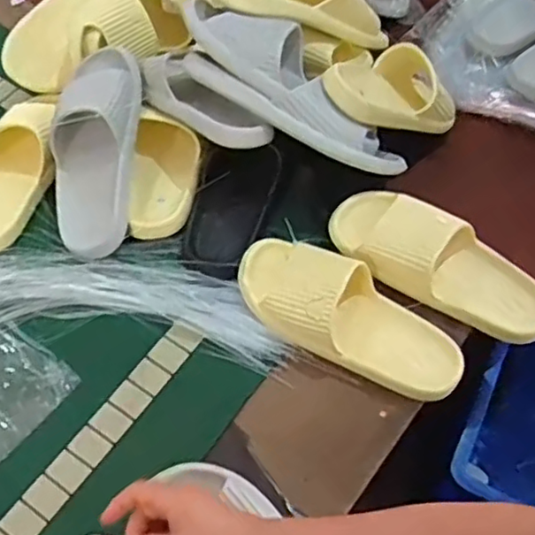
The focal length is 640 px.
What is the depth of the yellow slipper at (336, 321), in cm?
66.9
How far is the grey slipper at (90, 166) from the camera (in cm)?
73.6
